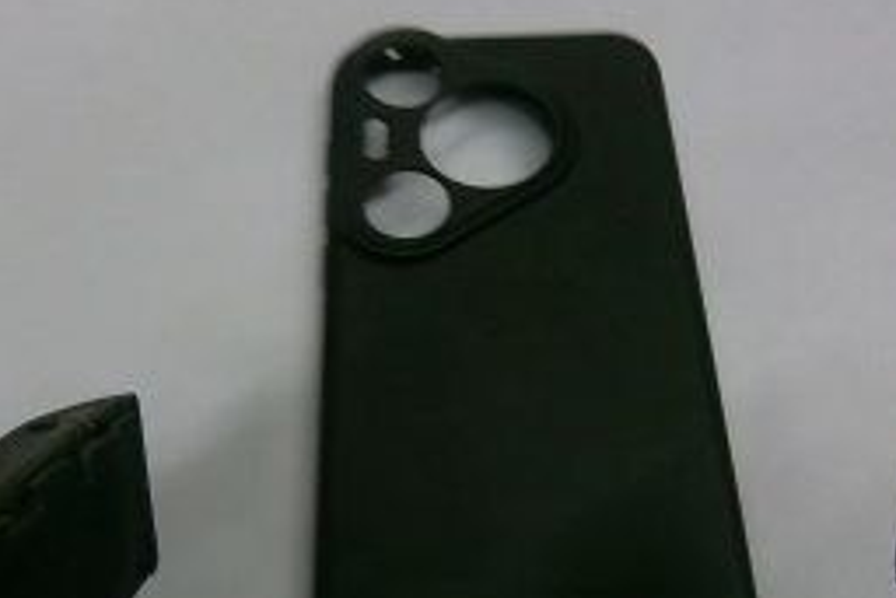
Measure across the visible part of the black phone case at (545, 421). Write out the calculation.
Real size ≈ 7.5 cm
Opposite edges: (320, 421), (722, 421)
Apparent size = 722 - 320 = 402 px
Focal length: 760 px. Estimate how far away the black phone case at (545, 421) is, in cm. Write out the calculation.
Distance = focal length × real size / apparent size = 760 × 7.5 / 402 = 14.2 cm
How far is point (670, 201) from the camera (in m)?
0.16
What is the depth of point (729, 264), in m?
0.16
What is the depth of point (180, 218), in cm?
17.0
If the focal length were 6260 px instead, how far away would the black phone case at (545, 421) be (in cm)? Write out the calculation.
Distance = focal length × real size / apparent size = 6260 × 7.5 / 402 = 116.8 cm
